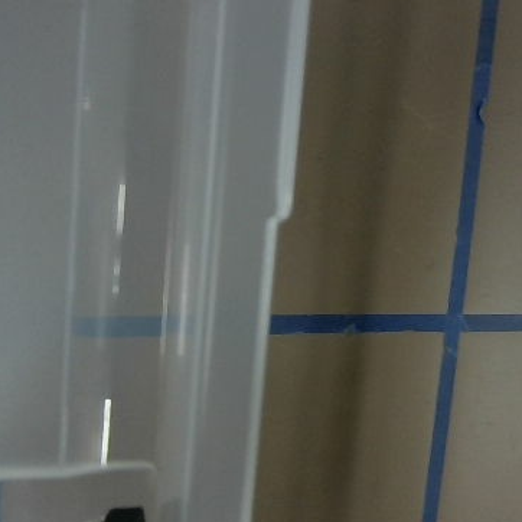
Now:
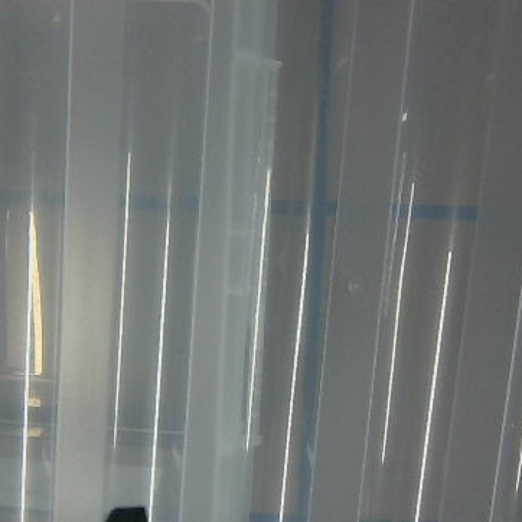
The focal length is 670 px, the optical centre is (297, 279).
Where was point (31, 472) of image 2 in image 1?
out of view
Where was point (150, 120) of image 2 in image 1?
out of view
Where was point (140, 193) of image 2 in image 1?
out of view
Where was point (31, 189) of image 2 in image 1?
out of view
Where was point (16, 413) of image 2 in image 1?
out of view
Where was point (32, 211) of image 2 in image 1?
out of view
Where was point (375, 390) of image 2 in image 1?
out of view
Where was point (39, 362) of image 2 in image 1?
out of view
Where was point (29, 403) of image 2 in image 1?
out of view
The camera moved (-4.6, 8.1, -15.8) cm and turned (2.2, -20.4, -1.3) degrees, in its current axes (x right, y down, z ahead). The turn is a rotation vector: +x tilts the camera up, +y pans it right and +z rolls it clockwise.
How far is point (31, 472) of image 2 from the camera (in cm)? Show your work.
Match in image 1: out of view, so can't triangulate
Depth ~ 50.1 cm
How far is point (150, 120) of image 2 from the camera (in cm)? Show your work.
Match in image 1: out of view, so can't triangulate
Depth ~ 45.9 cm
